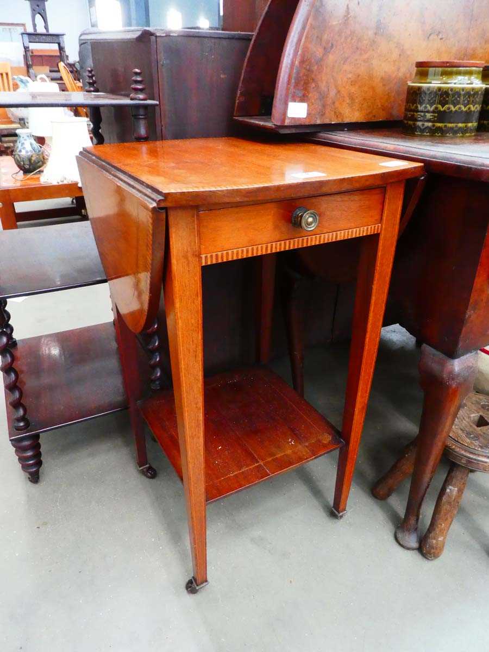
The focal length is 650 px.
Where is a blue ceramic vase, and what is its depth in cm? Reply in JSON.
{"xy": [27, 152], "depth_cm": 275.7}
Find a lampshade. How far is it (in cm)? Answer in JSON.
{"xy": [66, 150], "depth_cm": 215.9}
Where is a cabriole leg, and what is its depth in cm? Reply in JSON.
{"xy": [434, 426], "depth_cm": 119.6}
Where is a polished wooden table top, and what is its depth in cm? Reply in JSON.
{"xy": [246, 169], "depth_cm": 98.1}
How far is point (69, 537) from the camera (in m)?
1.36
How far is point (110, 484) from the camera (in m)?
1.50
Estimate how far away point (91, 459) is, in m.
1.58
